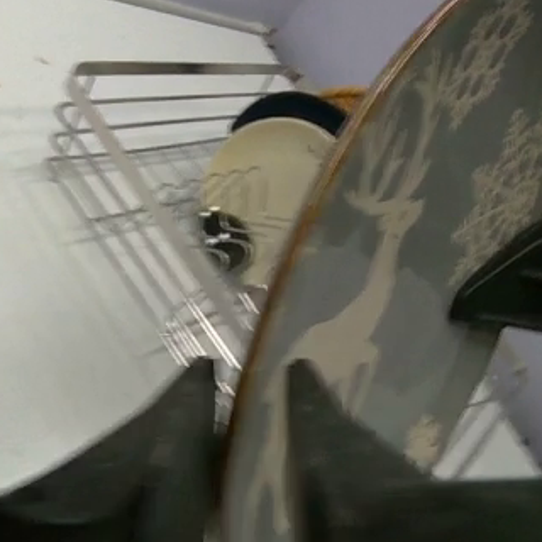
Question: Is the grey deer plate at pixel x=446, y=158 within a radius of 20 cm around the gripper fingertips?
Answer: yep

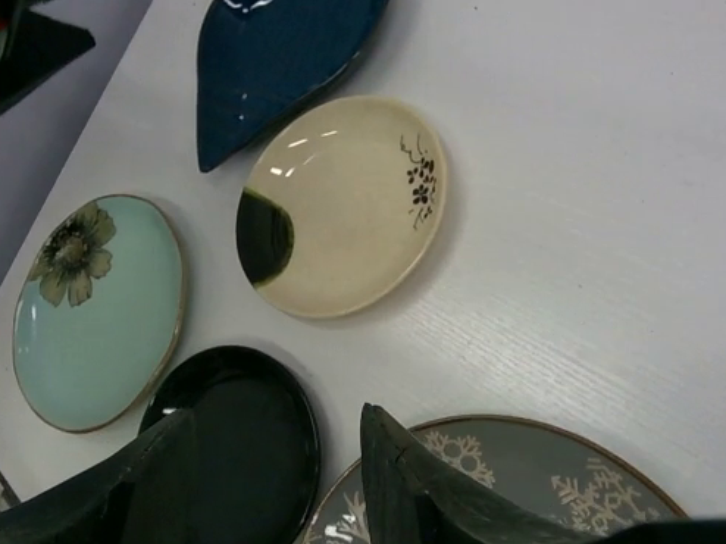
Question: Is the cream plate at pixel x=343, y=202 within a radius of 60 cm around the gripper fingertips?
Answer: yep

